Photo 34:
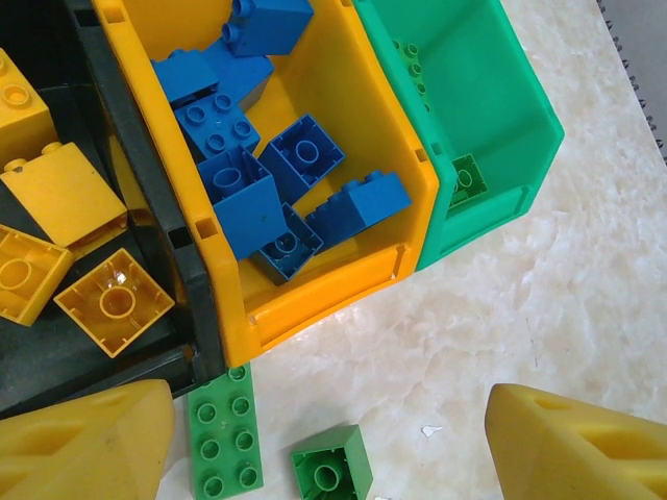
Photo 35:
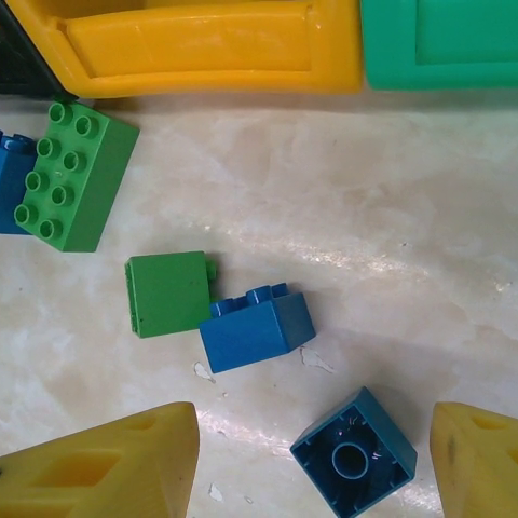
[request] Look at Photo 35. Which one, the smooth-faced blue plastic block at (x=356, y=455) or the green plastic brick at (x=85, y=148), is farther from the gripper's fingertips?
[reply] the green plastic brick
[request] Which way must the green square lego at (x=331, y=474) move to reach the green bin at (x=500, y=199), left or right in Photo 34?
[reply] right
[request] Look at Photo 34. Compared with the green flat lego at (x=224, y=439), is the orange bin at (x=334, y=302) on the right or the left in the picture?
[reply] right
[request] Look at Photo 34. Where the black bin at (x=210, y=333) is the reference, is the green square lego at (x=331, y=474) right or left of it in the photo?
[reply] right
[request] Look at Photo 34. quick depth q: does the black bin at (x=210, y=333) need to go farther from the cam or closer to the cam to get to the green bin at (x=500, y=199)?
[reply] farther
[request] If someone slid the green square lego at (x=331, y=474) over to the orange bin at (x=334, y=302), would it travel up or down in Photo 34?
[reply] up
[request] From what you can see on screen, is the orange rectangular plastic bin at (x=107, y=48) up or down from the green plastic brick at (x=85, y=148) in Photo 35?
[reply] up
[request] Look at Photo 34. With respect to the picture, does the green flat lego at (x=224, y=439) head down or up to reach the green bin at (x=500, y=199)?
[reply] up
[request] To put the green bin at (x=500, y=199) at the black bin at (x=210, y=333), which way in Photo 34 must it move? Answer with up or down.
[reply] down
